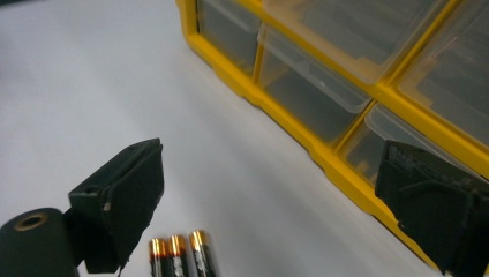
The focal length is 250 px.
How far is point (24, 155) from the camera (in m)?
0.249
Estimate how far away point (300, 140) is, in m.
0.277
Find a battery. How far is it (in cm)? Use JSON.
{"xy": [198, 241], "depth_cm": 21.5}
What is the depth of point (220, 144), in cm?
28.0
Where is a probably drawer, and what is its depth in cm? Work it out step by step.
Pixel: (318, 96)
Opposite edges: (262, 56), (351, 122)
Size in the image = sqrt((351 - 262)^2 + (122 - 56)^2) = 111 px
Actual size: about 11.1 cm
Depth = focal length * actual size / size in the image = 250 * 11.1 / 111 = 25.0 cm
